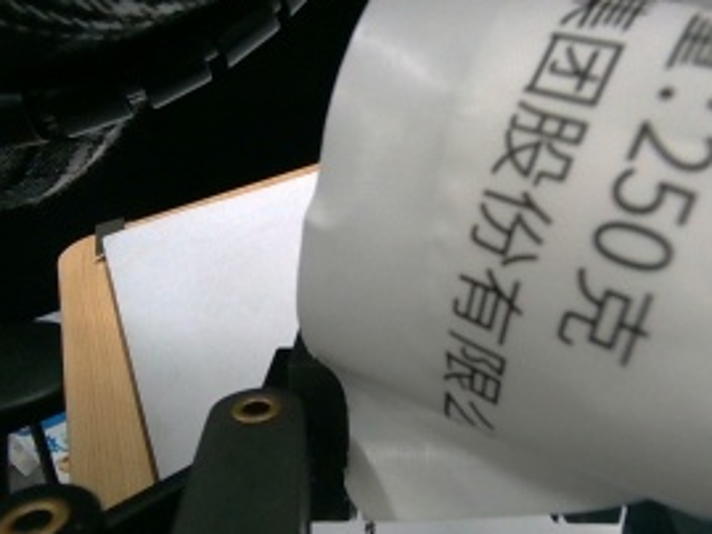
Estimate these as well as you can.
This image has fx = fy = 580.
the bag at (649, 257)–the point at (255, 477) distance = 1.8 inches
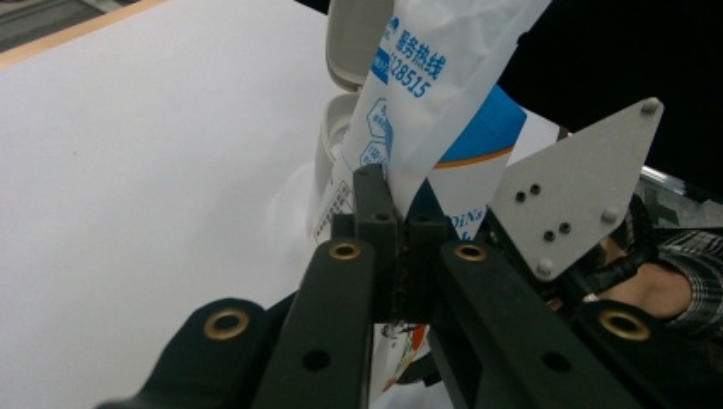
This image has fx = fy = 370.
the pouch at (430, 94)–the point at (229, 229) distance = 9.2 inches
